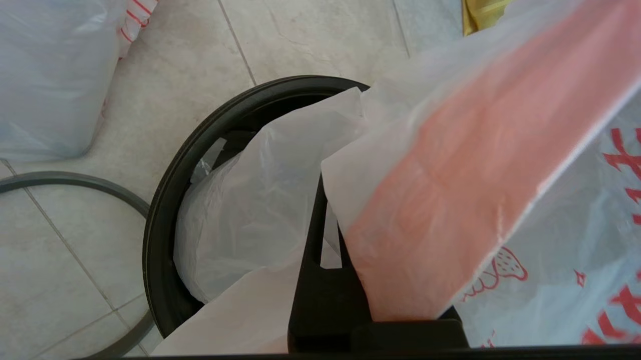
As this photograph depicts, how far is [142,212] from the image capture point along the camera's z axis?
433 millimetres

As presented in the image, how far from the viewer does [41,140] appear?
0.356 m

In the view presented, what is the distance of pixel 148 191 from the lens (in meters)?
0.442

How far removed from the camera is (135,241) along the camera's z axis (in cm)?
43.9
